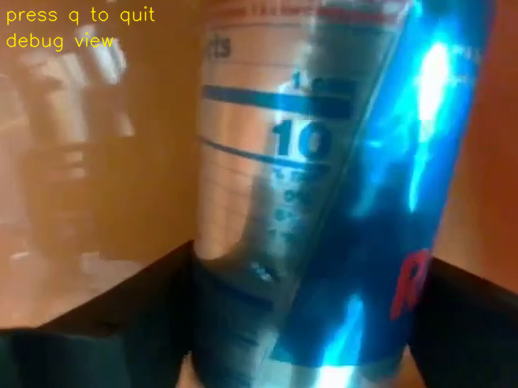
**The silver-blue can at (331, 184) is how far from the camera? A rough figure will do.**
6 cm

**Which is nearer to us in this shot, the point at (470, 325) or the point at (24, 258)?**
the point at (470, 325)

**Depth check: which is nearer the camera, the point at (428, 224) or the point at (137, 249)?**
the point at (428, 224)

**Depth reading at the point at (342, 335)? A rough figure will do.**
7 cm

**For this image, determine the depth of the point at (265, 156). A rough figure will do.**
6 cm

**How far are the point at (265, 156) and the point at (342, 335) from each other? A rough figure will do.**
4 cm

